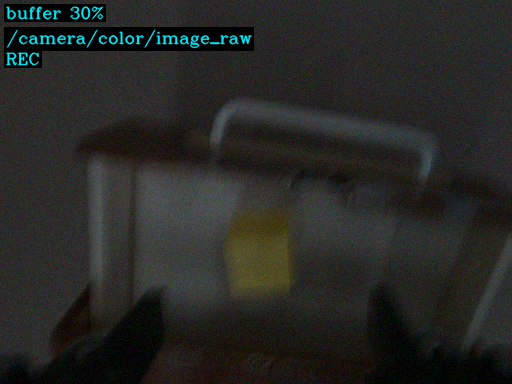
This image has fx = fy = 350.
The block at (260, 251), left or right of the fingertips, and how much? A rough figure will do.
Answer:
left by 1 cm
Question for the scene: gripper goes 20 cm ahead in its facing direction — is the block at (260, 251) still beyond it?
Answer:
no
